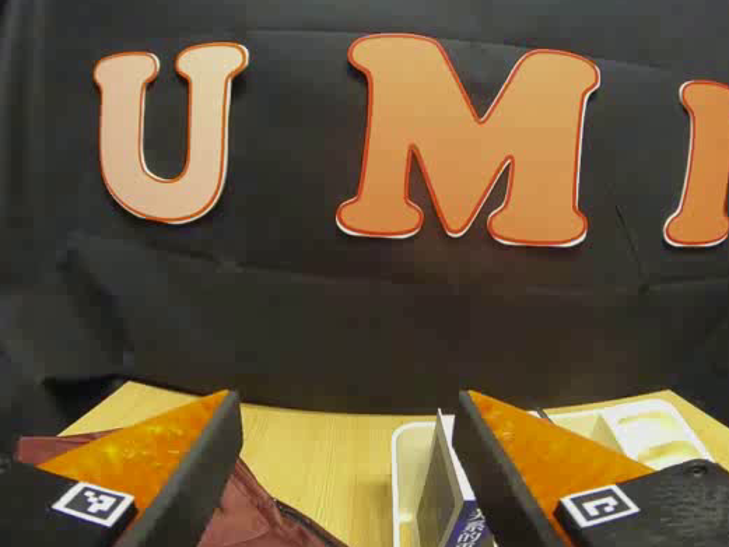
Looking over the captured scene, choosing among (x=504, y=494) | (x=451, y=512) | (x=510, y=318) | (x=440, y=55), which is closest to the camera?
(x=504, y=494)

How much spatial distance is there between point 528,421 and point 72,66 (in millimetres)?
850

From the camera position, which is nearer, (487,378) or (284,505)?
(284,505)

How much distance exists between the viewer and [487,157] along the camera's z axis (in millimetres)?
596

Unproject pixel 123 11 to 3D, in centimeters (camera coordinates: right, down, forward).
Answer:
(-42.0, -49.1, 56.2)

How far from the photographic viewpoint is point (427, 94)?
571 mm

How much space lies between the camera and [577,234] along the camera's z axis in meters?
0.631

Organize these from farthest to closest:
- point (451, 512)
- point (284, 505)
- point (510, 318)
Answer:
point (510, 318), point (284, 505), point (451, 512)

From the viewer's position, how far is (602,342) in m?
0.709

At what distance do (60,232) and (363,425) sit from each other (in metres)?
0.663

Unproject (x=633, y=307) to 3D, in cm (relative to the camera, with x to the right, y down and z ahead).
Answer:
(46.8, 8.9, 68.8)

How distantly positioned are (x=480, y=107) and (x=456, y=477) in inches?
20.65

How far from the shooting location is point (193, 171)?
63.1 cm

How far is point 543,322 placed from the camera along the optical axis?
693mm

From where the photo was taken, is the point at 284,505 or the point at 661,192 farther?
the point at 661,192

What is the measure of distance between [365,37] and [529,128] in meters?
0.282

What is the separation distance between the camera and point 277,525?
1.359 feet

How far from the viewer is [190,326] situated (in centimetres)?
71.3

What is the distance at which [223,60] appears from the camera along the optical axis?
1.911 ft

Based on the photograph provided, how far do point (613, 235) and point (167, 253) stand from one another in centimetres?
71.8

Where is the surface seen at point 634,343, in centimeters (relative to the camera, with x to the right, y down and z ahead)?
(49.1, 16.9, 71.2)

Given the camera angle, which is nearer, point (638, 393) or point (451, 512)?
point (451, 512)

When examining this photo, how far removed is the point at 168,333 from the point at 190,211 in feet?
0.825
